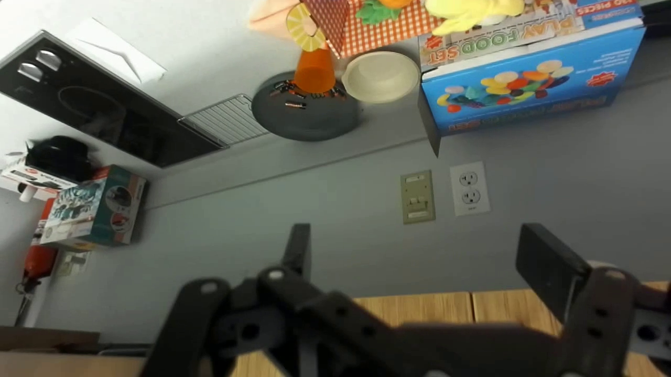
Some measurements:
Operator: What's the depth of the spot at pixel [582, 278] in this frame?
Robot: Approx. 0.121 metres
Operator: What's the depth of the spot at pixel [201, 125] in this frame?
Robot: Approx. 1.065 metres
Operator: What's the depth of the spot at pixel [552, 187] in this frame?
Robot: Approx. 0.706 metres
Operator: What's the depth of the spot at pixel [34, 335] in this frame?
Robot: Approx. 1.143 metres
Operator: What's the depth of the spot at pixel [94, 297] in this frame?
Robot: Approx. 1.378 metres
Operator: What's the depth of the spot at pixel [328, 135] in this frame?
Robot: Approx. 1.005 metres
